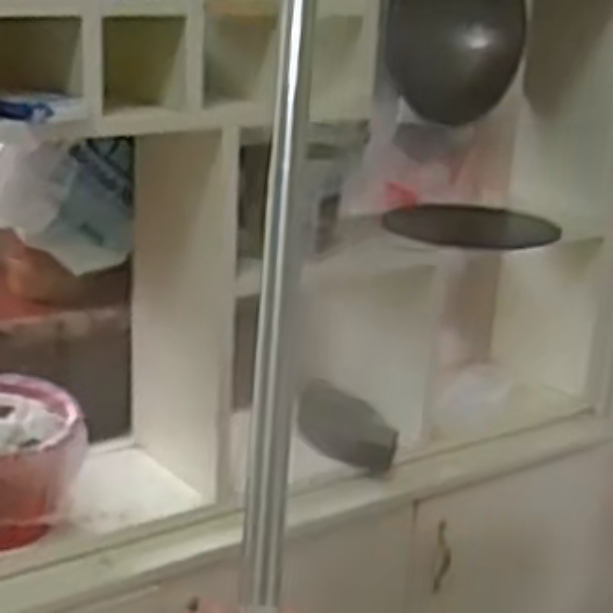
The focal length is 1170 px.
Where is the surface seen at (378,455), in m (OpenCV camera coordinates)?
(0.101, 0.209, 1.641)

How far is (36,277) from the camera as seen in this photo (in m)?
2.748

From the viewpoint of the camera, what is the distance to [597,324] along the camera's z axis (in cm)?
187.0

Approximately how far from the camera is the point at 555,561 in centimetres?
191.3

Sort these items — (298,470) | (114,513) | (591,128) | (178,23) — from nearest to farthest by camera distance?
(178,23)
(114,513)
(298,470)
(591,128)

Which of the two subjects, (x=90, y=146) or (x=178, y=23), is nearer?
(x=178, y=23)

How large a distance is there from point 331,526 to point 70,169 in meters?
0.579

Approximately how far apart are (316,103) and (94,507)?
1.871 ft

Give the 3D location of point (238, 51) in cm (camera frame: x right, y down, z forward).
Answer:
(-7.8, -29.1, 137.0)

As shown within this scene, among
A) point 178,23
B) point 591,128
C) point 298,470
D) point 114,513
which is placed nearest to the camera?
point 178,23

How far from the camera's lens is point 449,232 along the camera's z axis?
2.051 meters

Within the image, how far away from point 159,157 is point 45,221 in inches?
6.48

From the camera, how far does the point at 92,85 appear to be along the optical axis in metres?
1.229

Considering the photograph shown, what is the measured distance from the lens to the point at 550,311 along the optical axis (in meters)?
1.934

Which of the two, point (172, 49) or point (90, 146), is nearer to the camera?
point (172, 49)

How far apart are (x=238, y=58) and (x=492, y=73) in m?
0.656

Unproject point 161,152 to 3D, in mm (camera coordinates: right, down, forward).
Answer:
(-182, -193, 1493)

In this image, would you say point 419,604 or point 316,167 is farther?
point 419,604

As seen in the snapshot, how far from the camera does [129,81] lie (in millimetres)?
1354

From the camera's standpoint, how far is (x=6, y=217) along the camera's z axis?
1466 mm

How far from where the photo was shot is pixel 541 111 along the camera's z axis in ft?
6.222

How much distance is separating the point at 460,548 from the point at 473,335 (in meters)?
0.426

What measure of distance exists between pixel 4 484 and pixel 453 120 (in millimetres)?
964
